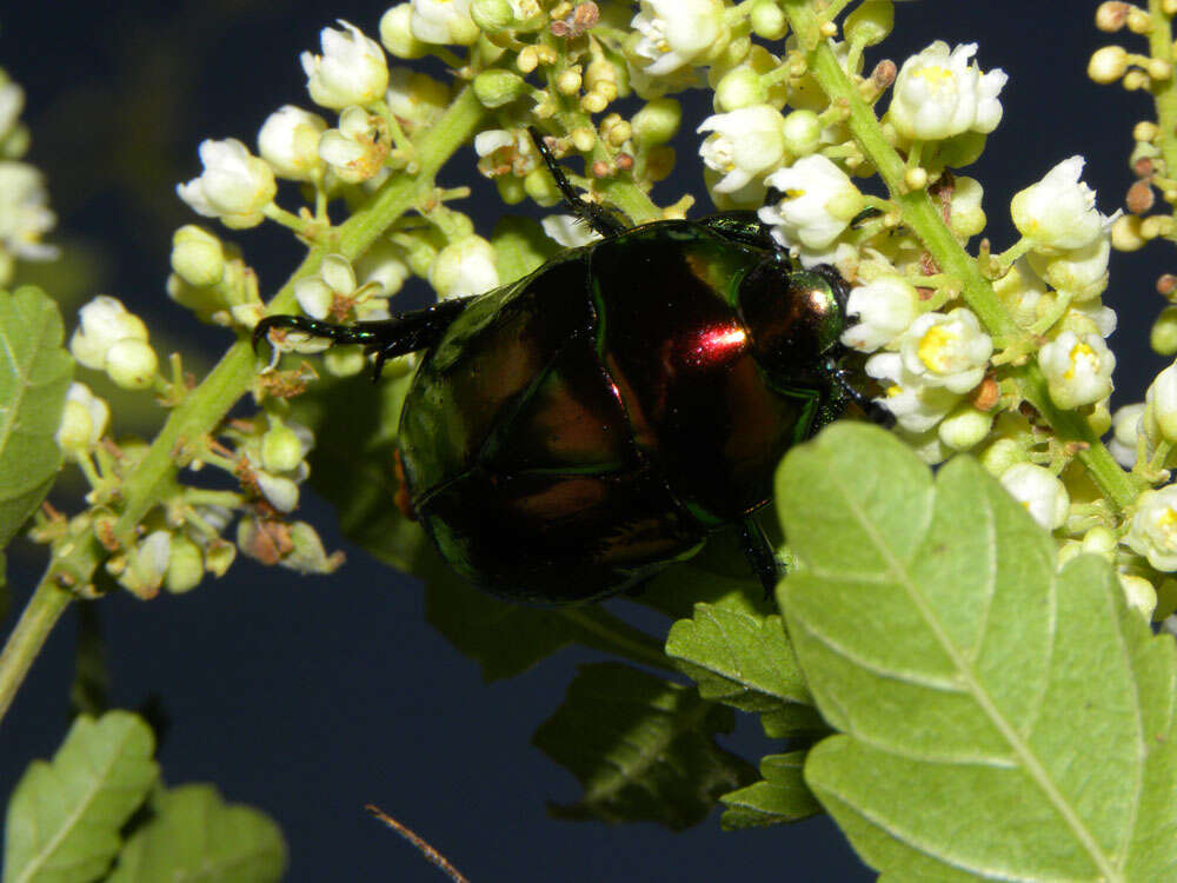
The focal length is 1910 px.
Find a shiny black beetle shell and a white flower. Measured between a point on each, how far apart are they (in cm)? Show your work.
Shiny black beetle shell: pixel (618, 407), depth ≈ 9.6 cm
White flower: pixel (945, 94), depth ≈ 8.2 cm
Gap across the image ≈ 1.9 cm
Depth gap = 9.6 - 8.2 = 1.4 cm
Straight-line distance = √(gap across the image² + depth gap²) = √(1.9² + 1.4²) = 2.4 cm
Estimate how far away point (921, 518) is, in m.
0.07
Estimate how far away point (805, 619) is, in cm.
7.5
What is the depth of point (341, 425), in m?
0.11
